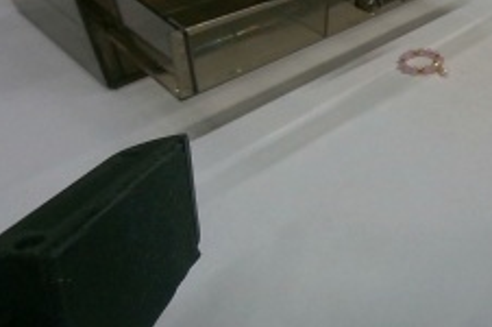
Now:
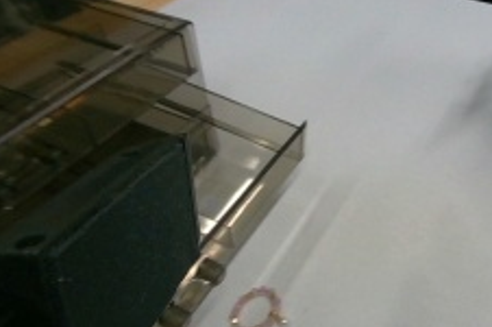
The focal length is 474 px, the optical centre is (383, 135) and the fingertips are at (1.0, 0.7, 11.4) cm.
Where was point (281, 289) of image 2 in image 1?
[445, 56]
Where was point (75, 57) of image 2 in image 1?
out of view
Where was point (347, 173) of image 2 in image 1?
out of view
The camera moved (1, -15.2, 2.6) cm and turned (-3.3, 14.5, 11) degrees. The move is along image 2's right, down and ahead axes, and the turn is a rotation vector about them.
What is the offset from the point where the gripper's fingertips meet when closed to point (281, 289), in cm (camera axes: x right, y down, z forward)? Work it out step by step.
Match in image 1: (445, 56)
Lens distortion: small
With the camera's turn undone = (445, 56) rotated by (3.3, -14.5, -11) degrees = (306, 28)
Parallax in y = 28 − 289 = -261 px
Pixels from centre = 28 − 135 = -107 px
Depth = (focal length × move down − pixels from centre × move ahead) ÷ parallax = (474 × (-15.2) − (-107) × 2.6) ÷ (-261) = (-7204.8 − (-278.2)) ÷ (-261) = -6926.6 ÷ (-261) = 26.5 cm
Right of the camera = (x − centre x) × depth ÷ focal length = (281 − 383) × 26.5 ÷ 474 = -5.7 cm
Down from the camera = (y − centre y) × depth ÷ focal length = (289 − 135) × 26.5 ÷ 474 = 8.6 cm
Offset = (right, down, depth) − fingertips = (-5.7, 8.6, 26.5) − (1.0, 0.7, 11.4) = (-6.7, 7.9, 15.1) cm
Is that point where the fingertips would close? no
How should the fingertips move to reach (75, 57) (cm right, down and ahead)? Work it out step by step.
Match in image 1: out of view, so can't triangulate
Estimated depth ≈ 27.7 cm
Right of the camera ≈ -18.2 cm
Down from the camera ≈ -4.6 cm
Offset = (right, down, depth) − fingertips = (-18.2, -4.6, 27.7) − (1.0, 0.7, 11.4) = (-19.2, -5.3, 16.3) cm
Is that point where the fingertips would close? no
